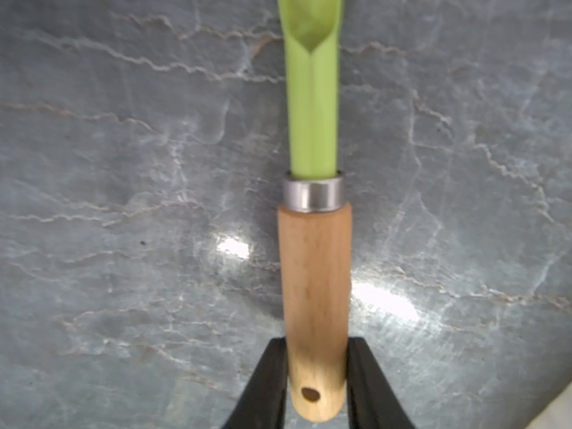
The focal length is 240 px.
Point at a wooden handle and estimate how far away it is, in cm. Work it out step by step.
Position in the image: (312, 346)
Edges: (283, 313), (348, 312)
Span in the image = √((348 - 283)² + (313 - 312)²) = 65 px
True span ≈ 2.1 cm
Depth = focal length × true span / span in the image = 240 × 2.1 / 65 = 7.8 cm
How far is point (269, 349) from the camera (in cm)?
8.6
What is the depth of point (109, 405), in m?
0.126
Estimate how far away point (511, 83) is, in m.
0.075
